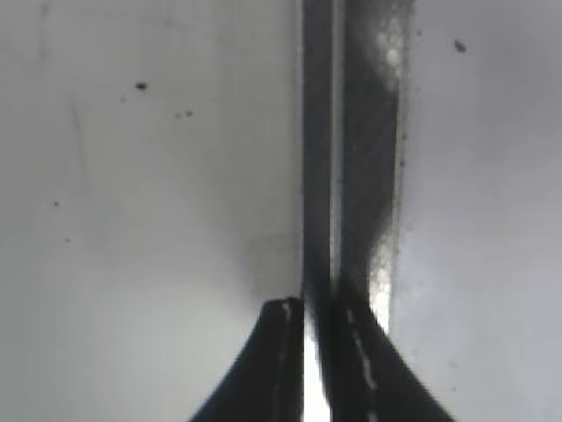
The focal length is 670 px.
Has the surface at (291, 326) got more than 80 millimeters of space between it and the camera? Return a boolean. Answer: true
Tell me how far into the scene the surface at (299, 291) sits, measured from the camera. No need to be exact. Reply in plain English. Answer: I'd say 122 millimeters.
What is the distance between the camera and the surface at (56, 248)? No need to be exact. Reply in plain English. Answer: 121 millimeters from the camera.
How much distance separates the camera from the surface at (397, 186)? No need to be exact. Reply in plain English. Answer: It's 111 millimeters away.
